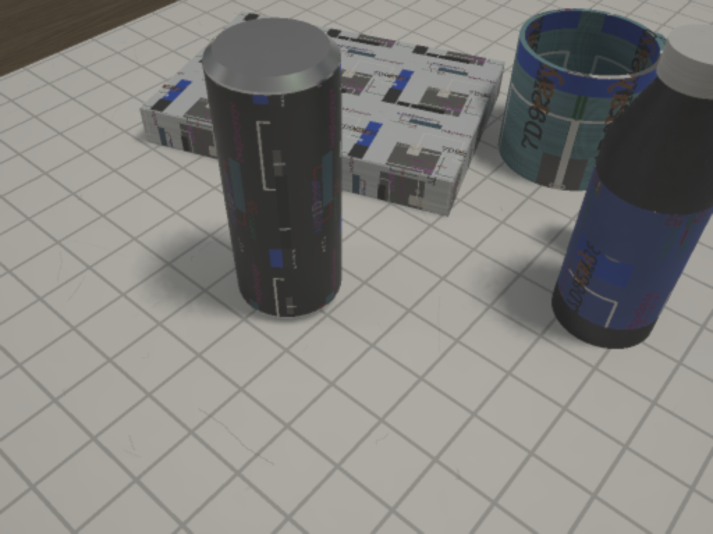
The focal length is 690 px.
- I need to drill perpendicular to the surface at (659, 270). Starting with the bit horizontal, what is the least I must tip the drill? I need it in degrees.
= 0
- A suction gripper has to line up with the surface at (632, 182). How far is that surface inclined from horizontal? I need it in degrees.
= 90
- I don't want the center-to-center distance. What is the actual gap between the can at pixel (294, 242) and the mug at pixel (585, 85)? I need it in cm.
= 13.6
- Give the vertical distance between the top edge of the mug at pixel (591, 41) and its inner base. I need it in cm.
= 7.3
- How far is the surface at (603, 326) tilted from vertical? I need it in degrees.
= 1
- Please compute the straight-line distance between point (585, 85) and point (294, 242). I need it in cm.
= 18.2
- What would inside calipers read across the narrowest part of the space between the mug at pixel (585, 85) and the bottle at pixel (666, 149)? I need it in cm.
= 6.8
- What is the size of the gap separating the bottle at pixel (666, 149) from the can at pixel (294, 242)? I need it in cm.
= 10.7
